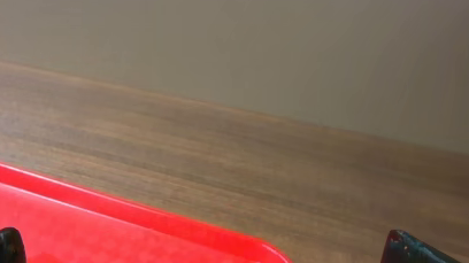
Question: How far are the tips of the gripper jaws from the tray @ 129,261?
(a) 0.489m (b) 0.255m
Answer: b

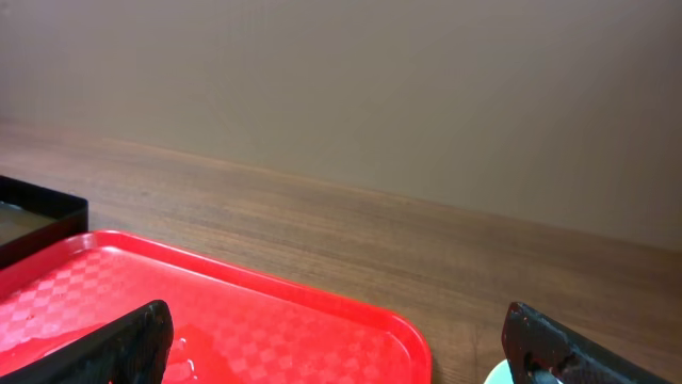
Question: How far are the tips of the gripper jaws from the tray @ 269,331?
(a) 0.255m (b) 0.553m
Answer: a

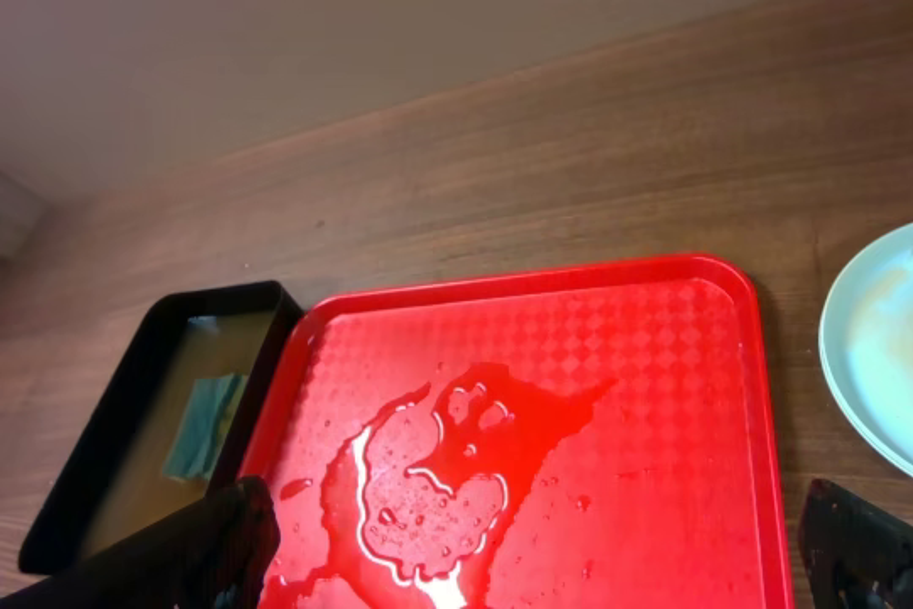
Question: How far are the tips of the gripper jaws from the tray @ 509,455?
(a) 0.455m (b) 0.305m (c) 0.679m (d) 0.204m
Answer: b

